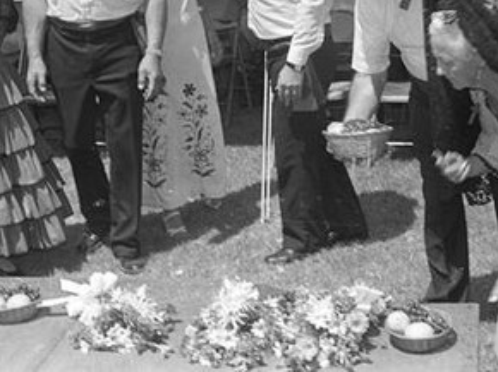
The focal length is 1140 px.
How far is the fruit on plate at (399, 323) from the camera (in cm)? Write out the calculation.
Opposite edges: (384, 322), (410, 322)
Real size ~ 8.2 cm
Size in pixels = 410 - 384 = 26 px
Distance from the camera = focal length * real size / size in pixels = 1140 * 8.2 / 26 = 359.5 cm
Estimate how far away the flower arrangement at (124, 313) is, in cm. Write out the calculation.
Opposite edges: (66, 313), (171, 313)
Real size ~ 35.2 cm
Size in pixels = 171 - 66 = 105 px
Distance from the camera = focal length * real size / size in pixels = 1140 * 35.2 / 105 = 382.2 cm
